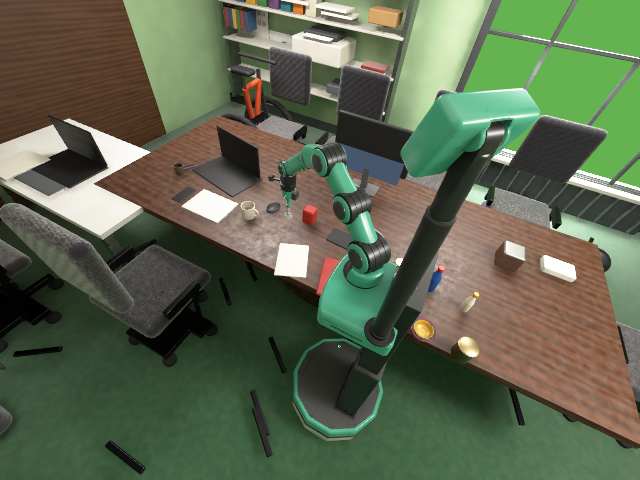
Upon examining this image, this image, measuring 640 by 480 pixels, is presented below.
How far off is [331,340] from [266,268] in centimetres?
68.8

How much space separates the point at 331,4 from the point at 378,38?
62.6cm

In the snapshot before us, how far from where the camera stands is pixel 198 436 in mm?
1733

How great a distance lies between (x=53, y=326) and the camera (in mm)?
2099

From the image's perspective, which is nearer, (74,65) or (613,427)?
(613,427)

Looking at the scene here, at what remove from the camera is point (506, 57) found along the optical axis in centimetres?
298.7

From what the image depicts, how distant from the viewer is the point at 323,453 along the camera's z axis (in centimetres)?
172.7

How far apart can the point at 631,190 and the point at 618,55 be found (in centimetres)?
141.3

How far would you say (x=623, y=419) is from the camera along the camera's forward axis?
1269 millimetres

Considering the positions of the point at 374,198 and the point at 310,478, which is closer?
the point at 310,478

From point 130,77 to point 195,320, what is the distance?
2.93 meters

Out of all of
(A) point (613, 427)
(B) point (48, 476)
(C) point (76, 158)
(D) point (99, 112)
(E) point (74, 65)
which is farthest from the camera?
(D) point (99, 112)

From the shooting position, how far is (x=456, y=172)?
0.43 metres

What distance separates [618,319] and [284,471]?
3.02 m

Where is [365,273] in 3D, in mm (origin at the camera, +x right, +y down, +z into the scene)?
(140, 103, 891)

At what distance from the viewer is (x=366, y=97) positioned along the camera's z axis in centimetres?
273.4

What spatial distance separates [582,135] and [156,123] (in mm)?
4438

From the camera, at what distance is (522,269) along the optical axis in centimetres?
180.9

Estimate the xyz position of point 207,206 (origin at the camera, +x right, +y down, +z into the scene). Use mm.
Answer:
(-752, -224, 1937)

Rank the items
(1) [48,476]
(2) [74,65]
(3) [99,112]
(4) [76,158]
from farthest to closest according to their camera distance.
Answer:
(3) [99,112]
(2) [74,65]
(4) [76,158]
(1) [48,476]

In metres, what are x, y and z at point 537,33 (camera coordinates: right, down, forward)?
(2.083, -1.978, 2.775)

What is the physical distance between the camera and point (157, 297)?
1.71 metres

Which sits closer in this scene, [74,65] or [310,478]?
[310,478]
